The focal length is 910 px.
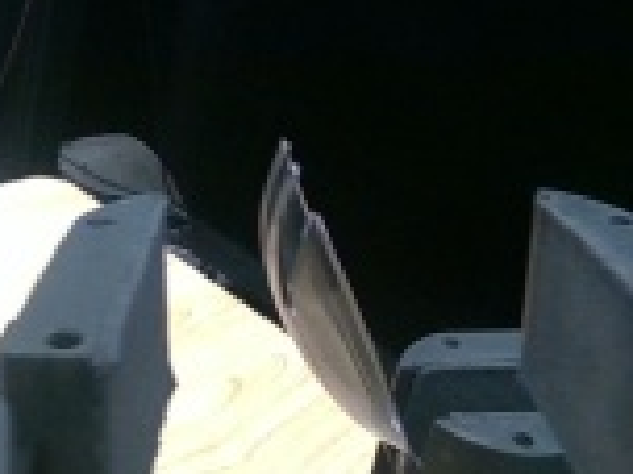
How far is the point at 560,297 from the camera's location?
0.339 feet

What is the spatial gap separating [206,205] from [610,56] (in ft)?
2.588

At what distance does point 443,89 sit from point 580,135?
0.209 metres

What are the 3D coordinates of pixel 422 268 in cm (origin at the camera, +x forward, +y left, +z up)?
(138.8, -15.8, -4.6)

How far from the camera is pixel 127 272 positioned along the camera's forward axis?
8.4cm

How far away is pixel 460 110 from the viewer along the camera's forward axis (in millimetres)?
1288

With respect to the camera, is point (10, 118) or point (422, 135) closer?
point (422, 135)

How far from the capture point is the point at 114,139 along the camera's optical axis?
1.762 metres

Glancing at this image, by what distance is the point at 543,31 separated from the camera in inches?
46.63

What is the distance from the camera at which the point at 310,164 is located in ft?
4.861

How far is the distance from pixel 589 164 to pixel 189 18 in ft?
2.478

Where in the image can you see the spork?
[314,280]

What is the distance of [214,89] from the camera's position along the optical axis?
5.172 ft

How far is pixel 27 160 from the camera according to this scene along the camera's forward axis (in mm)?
1582

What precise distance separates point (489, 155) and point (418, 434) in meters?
1.167

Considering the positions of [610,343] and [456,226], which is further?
[456,226]

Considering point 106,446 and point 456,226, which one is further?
point 456,226

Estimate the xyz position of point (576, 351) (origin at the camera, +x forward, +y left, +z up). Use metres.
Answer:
(0.100, -0.028, -0.012)
